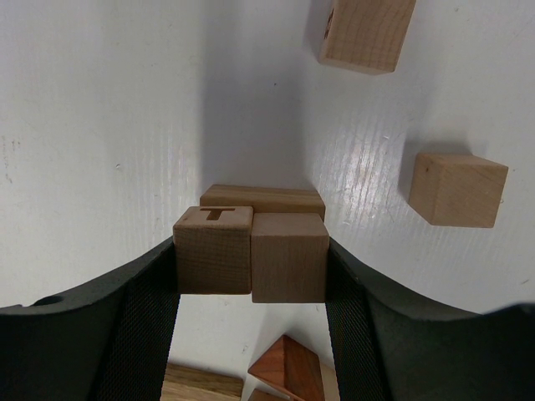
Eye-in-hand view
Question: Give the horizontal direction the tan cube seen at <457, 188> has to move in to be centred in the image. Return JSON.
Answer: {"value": "left"}

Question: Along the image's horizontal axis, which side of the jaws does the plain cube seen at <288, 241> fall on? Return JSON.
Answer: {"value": "right"}

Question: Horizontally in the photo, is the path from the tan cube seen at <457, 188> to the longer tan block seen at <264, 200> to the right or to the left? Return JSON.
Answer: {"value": "left"}

